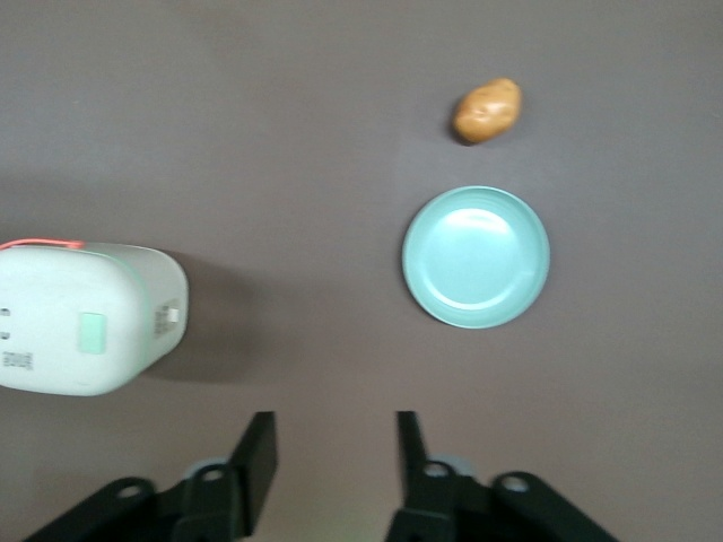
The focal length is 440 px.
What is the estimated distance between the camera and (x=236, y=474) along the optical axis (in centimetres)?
11.0

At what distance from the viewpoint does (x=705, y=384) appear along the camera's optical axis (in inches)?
25.22

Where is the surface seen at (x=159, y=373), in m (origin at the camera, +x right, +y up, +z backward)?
(-0.310, -0.152, -0.649)

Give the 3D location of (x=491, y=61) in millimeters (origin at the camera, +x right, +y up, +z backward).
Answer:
(172, 289, -595)

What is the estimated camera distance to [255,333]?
640 millimetres

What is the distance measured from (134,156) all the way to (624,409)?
31.73 inches

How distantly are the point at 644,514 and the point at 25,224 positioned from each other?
1.03 metres

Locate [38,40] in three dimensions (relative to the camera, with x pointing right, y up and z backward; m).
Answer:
(-0.454, 0.322, -0.599)

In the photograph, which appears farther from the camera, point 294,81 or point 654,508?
point 654,508

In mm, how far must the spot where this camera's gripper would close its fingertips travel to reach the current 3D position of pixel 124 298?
399

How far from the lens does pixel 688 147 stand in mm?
603

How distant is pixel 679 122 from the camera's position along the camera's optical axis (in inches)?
23.62

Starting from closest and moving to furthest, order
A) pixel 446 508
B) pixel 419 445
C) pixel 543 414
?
pixel 446 508
pixel 419 445
pixel 543 414

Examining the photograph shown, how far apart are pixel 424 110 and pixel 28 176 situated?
1.878 feet

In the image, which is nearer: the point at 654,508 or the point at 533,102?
the point at 533,102

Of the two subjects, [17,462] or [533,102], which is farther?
[17,462]

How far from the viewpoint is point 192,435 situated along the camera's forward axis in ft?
2.16

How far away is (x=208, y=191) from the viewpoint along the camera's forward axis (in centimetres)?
61.9

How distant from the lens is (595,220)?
61.6cm

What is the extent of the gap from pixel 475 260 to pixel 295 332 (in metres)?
0.28

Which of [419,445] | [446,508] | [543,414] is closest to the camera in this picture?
[446,508]

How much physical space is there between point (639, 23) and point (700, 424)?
586 millimetres

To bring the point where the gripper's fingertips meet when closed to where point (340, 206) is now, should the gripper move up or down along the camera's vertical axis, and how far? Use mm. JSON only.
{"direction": "up", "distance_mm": 147}

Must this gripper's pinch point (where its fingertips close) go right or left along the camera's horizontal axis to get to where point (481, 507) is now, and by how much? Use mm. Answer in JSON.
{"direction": "right", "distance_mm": 36}

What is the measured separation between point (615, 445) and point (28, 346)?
78.4cm

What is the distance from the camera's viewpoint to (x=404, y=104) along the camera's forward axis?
602 mm

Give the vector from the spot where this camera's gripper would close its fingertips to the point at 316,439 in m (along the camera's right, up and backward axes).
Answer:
(-0.065, -0.201, -0.502)
